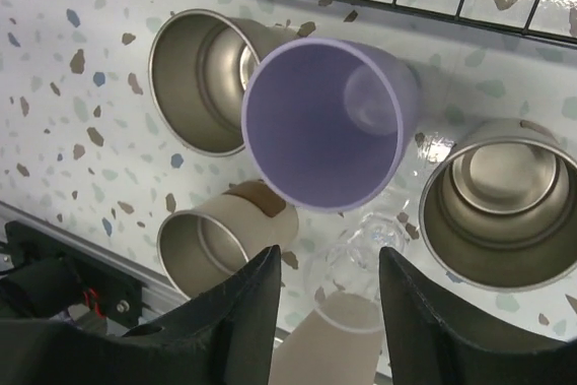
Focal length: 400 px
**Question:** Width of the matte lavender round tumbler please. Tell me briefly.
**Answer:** The estimated width of the matte lavender round tumbler is 7.7 centimetres.

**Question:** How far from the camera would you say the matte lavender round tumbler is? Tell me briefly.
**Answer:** The estimated depth of the matte lavender round tumbler from the camera is 24.5 centimetres.

